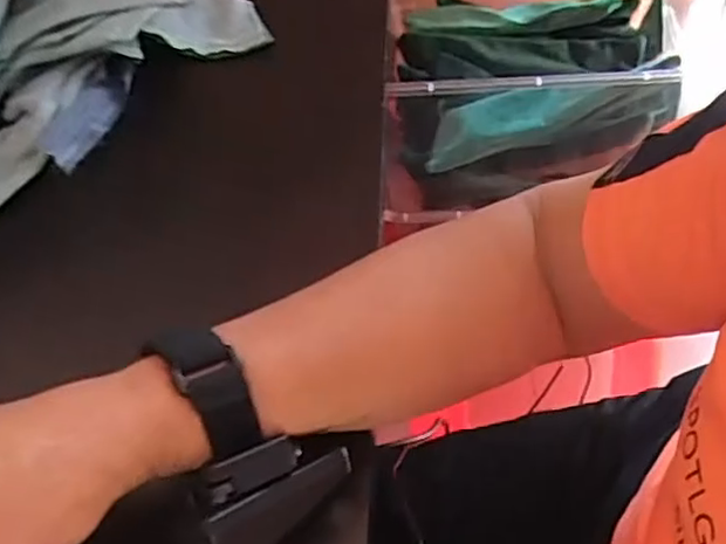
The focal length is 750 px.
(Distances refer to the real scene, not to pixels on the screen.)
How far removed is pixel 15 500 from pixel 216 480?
0.07m

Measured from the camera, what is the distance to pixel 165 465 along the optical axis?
1.003 ft

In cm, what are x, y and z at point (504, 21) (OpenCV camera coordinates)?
(14.1, -24.4, 73.1)

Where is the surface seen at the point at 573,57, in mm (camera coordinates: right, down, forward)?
(203, -205, 702)

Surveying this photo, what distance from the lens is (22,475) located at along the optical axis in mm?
279

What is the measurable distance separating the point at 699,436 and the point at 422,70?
0.51 metres

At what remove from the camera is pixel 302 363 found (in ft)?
1.07

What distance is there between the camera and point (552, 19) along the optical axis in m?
0.72

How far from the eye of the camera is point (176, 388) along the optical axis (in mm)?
310

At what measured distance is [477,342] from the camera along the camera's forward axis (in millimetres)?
350

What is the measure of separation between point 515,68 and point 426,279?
0.40 m

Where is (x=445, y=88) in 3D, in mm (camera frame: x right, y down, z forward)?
(63, -132, 549)

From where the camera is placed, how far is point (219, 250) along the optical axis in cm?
49.3

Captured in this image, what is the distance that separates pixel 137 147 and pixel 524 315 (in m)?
0.28

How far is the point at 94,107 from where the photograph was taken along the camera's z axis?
20.60 inches

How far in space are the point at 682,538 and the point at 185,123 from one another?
0.39 metres

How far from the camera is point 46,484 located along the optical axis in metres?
0.28

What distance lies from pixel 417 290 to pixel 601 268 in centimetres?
8.5
